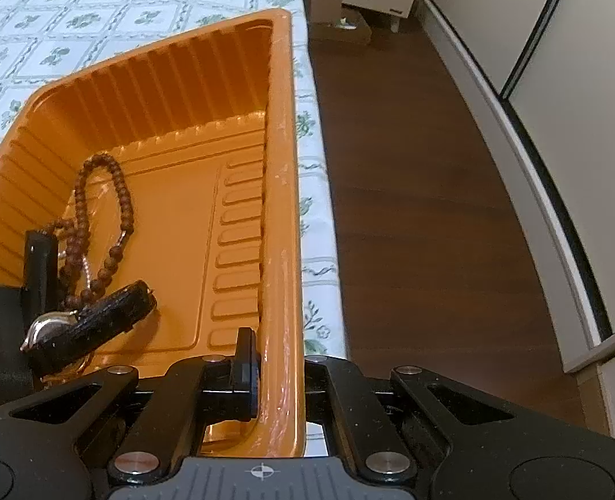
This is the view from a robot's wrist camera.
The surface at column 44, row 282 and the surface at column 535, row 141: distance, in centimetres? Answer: ~129.8cm
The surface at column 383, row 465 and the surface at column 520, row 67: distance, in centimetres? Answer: ~142.6cm
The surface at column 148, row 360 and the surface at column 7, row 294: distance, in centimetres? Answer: ~8.0cm
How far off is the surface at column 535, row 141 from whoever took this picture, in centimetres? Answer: ~113.3cm
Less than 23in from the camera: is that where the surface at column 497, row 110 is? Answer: no
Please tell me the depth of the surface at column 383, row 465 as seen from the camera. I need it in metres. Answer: ~0.055m
